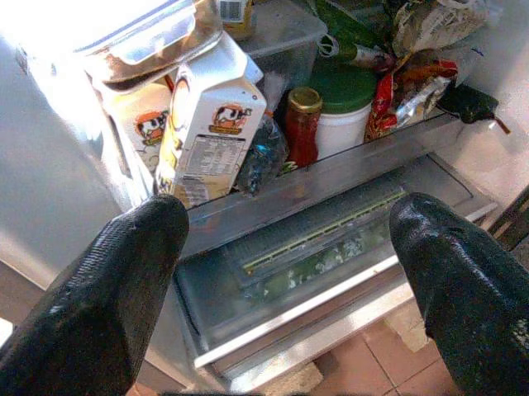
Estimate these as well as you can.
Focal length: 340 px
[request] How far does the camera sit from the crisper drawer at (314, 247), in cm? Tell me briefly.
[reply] The crisper drawer at (314, 247) is at a depth of 47.8 cm.
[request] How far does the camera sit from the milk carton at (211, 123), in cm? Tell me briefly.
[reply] The milk carton at (211, 123) is at a depth of 30.7 cm.
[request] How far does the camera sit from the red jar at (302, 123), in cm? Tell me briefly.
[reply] The red jar at (302, 123) is at a depth of 37.7 cm.
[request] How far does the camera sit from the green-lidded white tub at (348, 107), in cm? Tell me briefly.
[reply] The green-lidded white tub at (348, 107) is at a depth of 39.8 cm.
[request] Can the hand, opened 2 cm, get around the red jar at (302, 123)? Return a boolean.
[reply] false
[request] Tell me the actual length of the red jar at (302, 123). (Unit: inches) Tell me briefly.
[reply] The actual length of the red jar at (302, 123) is close to 3.8 in.
